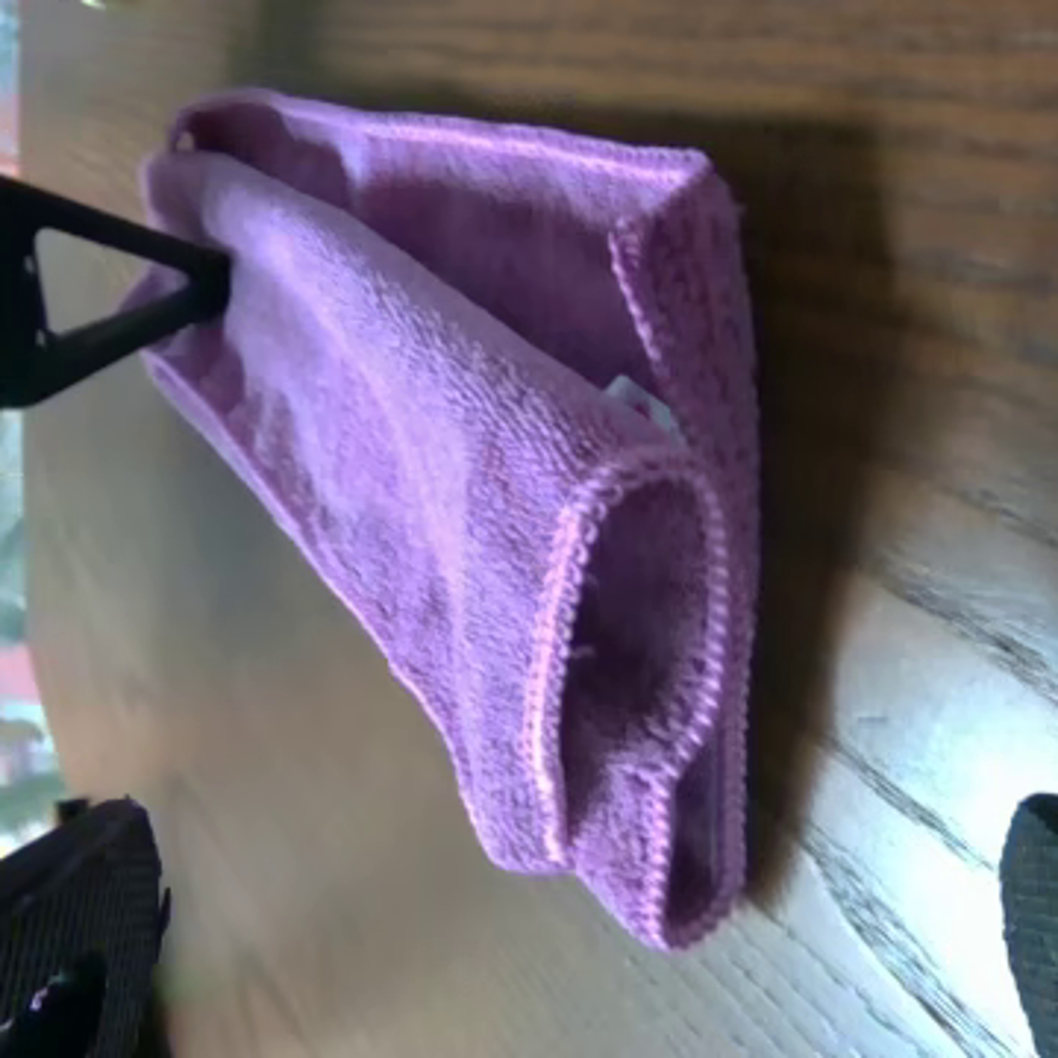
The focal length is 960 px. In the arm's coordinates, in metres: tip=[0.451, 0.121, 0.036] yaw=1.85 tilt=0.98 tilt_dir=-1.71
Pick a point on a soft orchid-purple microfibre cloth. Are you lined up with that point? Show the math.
Soft orchid-purple microfibre cloth: pixel (489, 265)
Where the gripper would land if it went straight down: (871, 775)
Offset right in the picture ≈ -0.086 m
Offset up in the picture ≈ 0.077 m
Picture right, in the arm's axes = (cos(yaw), sin(yaw)) = (cos(1.85), sin(1.85)) = (-0.276, 0.961)
Picture up, in the arm's axes = (-sin(yaw), cos(yaw)) = (-0.961, -0.276)
Move = offset right × picture right + offset up × picture up = -0.086 × (-0.276, 0.961) + 0.077 × (-0.961, -0.276) = (-0.050, -0.104) m
New position = tip + move = (0.451, 0.121) + (-0.050, -0.104) = (0.401, 0.017) m
Distance to move = √((-0.050)² + (-0.104)²) = 0.115 m
Lined up (within 0.02 m)? 0.115 ≥ 0.02, so no
